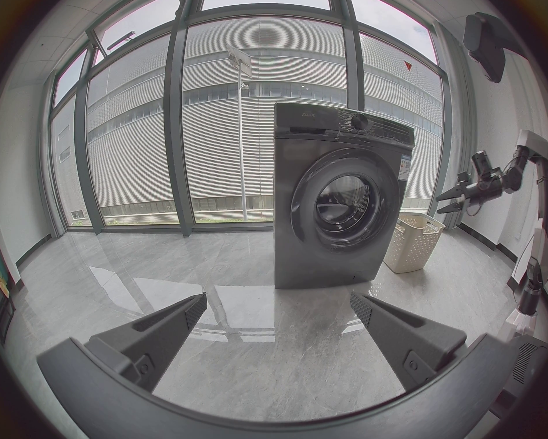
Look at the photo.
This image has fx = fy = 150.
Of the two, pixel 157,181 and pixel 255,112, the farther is pixel 157,181.
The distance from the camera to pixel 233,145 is 1156mm.
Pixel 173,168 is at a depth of 1040mm.
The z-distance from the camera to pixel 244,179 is 1289mm.
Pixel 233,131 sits 1107mm from the camera.
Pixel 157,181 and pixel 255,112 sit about 1113mm from each other.
